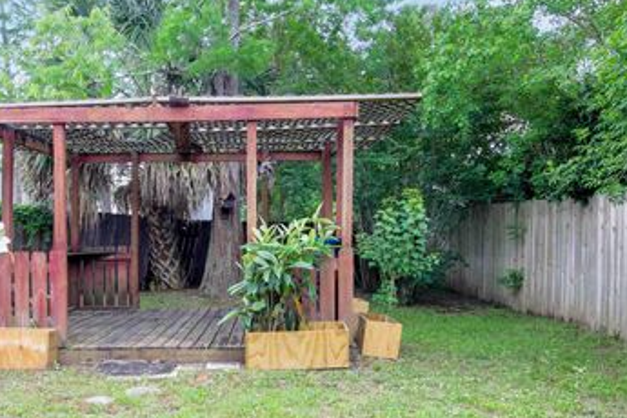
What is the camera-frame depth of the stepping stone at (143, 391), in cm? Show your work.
Opposite edges: (125, 393), (159, 388)
Physical size parallel to the image plane ≈ 23.8 cm
Apparent size = √((159 - 125)² + (393 - 388)²) = 34 px
Focal length ≈ 660 px
Depth = focal length × physical size / apparent size = 660 × 23.8 / 34 = 462.0 cm
